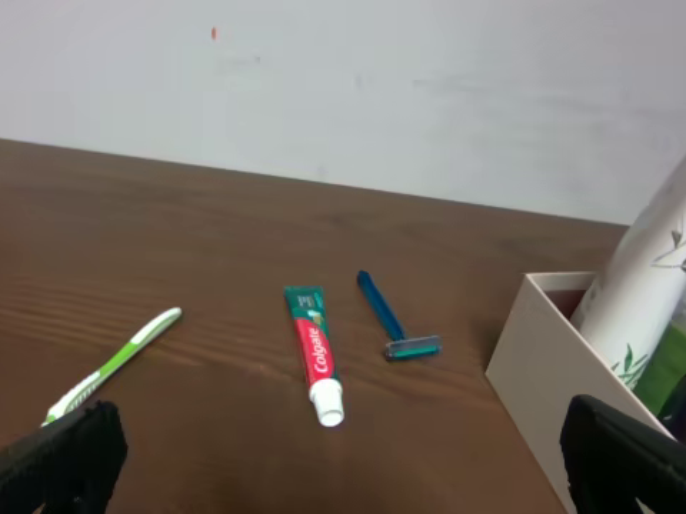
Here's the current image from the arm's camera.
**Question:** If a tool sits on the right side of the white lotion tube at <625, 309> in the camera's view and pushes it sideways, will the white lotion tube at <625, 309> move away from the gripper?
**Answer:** no

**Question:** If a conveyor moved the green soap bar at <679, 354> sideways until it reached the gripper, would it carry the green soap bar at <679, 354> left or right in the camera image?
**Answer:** left

